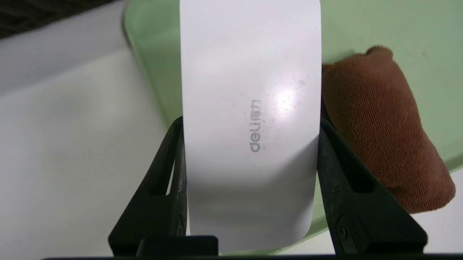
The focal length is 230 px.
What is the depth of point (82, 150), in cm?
20.6
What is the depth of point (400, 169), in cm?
16.5
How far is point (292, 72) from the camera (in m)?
0.106
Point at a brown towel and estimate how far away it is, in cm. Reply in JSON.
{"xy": [369, 100], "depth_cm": 16.2}
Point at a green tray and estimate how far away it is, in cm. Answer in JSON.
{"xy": [412, 25], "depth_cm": 23.6}
